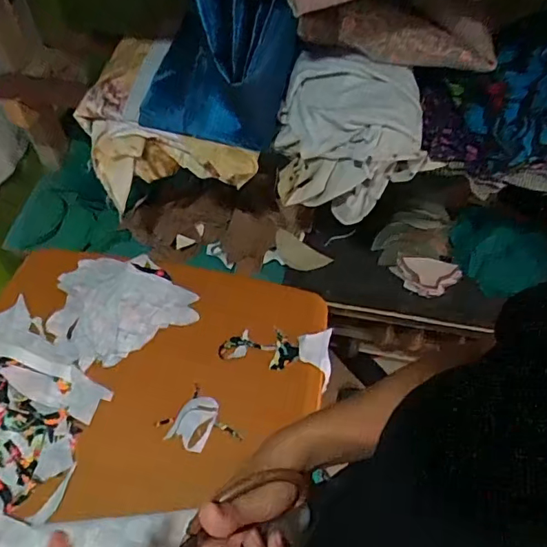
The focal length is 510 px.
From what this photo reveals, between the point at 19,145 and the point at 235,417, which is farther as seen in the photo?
the point at 19,145

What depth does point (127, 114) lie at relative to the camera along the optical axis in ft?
2.19

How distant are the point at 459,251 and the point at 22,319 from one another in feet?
2.32

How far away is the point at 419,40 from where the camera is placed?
63.6 cm

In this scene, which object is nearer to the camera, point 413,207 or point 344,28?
point 344,28

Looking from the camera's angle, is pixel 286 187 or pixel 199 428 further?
pixel 286 187

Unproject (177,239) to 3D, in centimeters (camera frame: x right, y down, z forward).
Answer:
(-17.0, -6.0, 89.7)

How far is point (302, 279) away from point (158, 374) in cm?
33.8

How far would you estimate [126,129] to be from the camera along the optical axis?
26.57 inches

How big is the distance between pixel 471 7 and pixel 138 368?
0.60 m

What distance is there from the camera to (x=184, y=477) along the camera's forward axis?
591 mm

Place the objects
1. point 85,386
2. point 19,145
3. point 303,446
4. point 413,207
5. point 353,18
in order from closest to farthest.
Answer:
point 303,446 → point 353,18 → point 85,386 → point 413,207 → point 19,145

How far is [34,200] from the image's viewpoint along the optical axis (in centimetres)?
96.9

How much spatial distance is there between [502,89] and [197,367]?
53.6 cm

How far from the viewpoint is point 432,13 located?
59.5cm

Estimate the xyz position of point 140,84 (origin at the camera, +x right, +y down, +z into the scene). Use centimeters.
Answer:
(-17.5, -24.8, 66.3)

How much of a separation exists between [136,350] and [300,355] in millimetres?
223

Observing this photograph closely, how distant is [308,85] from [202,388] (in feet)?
1.35

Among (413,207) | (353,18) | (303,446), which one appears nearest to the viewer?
(303,446)

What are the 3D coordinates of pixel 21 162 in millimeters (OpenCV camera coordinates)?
(-515, -227, 1033)

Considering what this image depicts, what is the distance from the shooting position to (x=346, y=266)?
0.89 m

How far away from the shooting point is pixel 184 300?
72.8cm

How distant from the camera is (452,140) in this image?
66.6 centimetres
